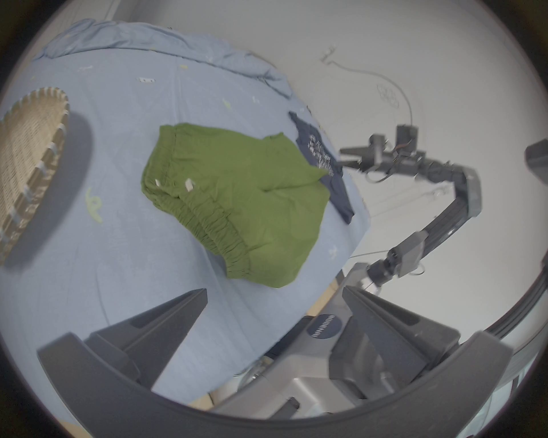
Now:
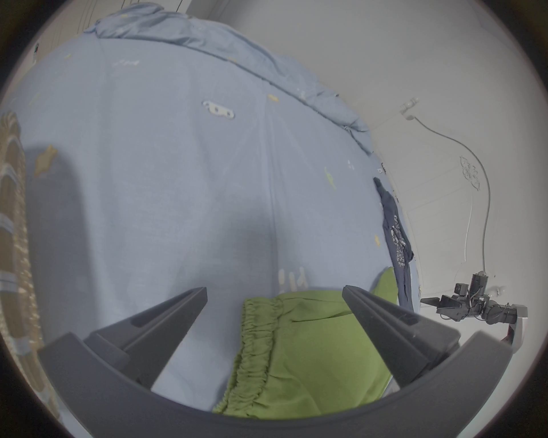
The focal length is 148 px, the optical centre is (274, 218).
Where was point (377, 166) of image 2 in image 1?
[299, 107]
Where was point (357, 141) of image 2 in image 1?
[273, 88]
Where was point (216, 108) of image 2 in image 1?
[144, 79]
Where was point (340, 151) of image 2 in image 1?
[245, 92]
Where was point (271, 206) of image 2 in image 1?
[177, 114]
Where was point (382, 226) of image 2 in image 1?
[296, 141]
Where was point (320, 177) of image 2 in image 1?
[217, 103]
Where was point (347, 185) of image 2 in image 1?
[247, 110]
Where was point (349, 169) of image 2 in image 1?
[252, 102]
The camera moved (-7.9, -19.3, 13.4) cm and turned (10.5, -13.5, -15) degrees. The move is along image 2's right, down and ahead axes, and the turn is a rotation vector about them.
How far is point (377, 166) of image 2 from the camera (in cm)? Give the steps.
Same point in image 1: (299, 107)
Lens distortion: too large to triangulate
Depth ≈ 76.2 cm
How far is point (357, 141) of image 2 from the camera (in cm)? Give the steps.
Same point in image 1: (273, 88)
Lens distortion: too large to triangulate
Depth ≈ 65.6 cm
